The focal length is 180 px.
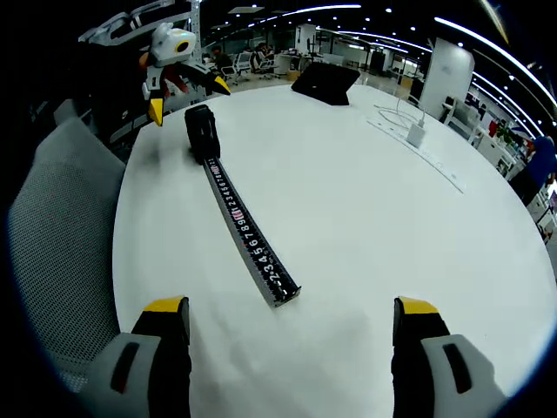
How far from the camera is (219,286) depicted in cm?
15.6

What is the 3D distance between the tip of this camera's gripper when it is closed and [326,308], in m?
0.044

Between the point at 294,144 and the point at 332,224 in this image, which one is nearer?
the point at 332,224

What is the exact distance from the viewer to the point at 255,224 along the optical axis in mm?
184

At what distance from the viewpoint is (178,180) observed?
0.249 metres

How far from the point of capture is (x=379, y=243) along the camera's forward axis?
0.188m

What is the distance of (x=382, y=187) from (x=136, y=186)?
15.96 inches

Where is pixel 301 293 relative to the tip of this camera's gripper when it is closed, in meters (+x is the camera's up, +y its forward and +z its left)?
(-0.009, 0.030, -0.010)

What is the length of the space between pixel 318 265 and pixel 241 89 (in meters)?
4.237

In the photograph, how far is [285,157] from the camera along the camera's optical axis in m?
0.284

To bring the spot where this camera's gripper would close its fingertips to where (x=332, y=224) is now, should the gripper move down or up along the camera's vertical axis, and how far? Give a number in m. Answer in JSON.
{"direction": "up", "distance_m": 0.050}

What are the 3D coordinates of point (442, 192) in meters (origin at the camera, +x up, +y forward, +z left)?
(0.039, 0.252, -0.293)

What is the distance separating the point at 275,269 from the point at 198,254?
0.085 metres

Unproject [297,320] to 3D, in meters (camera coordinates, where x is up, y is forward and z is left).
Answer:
(-0.091, 0.140, -0.010)

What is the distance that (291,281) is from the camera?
0.145 m

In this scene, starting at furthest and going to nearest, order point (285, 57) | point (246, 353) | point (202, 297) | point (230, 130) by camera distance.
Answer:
point (285, 57) → point (230, 130) → point (202, 297) → point (246, 353)

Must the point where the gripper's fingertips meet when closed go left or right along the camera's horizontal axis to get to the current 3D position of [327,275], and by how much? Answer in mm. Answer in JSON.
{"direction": "right", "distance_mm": 36}

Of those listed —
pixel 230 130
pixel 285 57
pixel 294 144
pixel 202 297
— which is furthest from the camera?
pixel 285 57

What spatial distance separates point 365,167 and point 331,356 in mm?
268

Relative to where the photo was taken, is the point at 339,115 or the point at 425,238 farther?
the point at 339,115

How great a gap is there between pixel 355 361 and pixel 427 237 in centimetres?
18.0

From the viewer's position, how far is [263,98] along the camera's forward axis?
0.497 metres

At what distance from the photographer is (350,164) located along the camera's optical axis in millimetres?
279

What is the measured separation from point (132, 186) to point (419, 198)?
0.487 meters

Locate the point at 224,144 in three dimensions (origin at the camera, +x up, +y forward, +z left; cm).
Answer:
(12.8, 31.1, 11.3)

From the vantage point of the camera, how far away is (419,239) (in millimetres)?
191

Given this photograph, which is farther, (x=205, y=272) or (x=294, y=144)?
(x=294, y=144)
